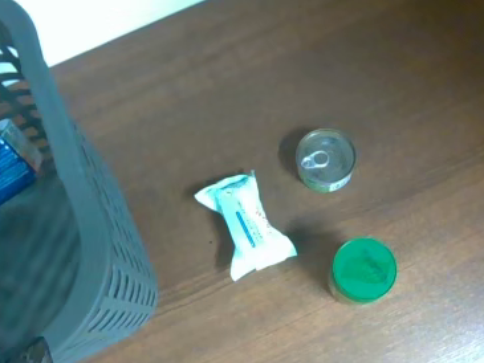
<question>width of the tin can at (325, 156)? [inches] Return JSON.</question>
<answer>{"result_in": 2.9}</answer>
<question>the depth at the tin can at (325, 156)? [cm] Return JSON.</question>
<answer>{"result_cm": 54.1}</answer>
